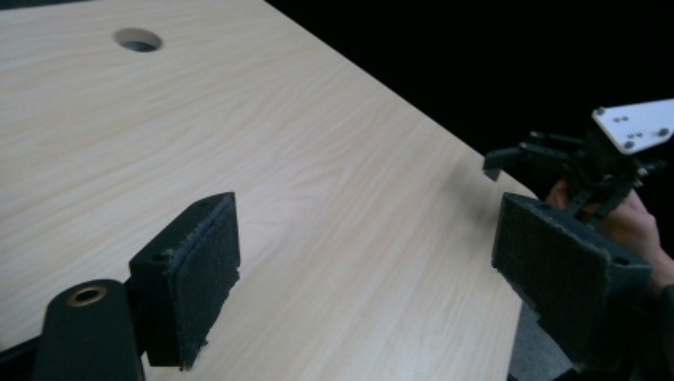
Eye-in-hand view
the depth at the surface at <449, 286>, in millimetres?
Estimated at 337 mm.
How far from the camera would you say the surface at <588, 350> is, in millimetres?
Its depth is about 67 mm.
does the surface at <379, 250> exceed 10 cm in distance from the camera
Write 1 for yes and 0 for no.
1
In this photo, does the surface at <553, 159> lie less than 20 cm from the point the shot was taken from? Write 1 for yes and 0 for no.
0
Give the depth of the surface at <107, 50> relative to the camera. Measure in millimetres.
Somewhere near 373 mm.
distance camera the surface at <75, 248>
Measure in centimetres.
24 cm or so.
